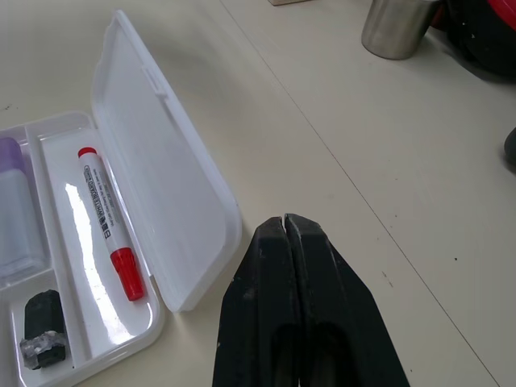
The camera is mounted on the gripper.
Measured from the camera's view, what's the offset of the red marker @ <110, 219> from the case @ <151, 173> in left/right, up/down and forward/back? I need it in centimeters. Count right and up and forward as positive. -3.9, -3.3, 2.2
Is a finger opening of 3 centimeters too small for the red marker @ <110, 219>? No
